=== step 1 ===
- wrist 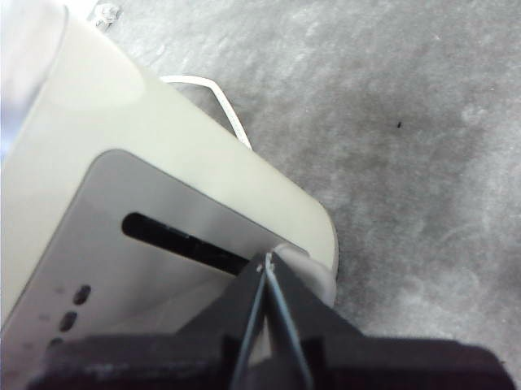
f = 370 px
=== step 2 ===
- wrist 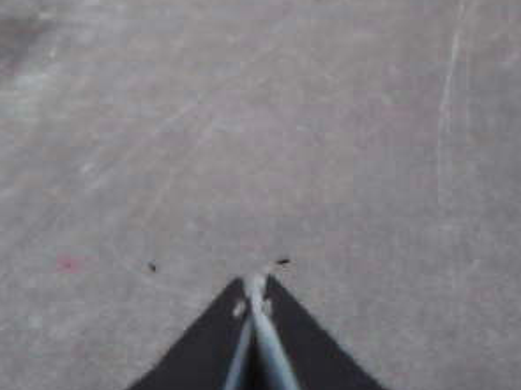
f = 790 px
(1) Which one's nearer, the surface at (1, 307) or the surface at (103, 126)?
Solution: The surface at (1, 307)
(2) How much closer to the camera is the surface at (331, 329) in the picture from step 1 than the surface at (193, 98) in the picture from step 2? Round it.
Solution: 34 cm
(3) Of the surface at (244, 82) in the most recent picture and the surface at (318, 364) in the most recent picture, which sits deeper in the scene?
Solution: The surface at (244, 82) in the most recent picture
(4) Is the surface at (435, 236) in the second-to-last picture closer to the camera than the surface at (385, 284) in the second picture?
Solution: Yes
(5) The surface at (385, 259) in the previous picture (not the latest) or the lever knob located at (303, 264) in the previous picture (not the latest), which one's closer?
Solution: The lever knob located at (303, 264) in the previous picture (not the latest)
